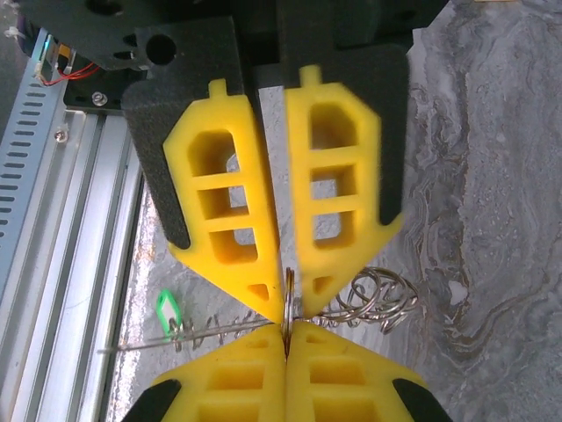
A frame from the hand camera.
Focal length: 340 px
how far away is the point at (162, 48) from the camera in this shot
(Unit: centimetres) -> 7.3 cm.
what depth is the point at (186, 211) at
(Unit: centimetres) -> 8.0 cm.
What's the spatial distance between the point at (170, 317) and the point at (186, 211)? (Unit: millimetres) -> 231 mm.
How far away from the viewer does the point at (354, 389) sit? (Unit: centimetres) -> 6.1 cm.
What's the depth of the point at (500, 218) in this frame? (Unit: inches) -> 13.3 in.
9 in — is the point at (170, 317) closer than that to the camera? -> No.
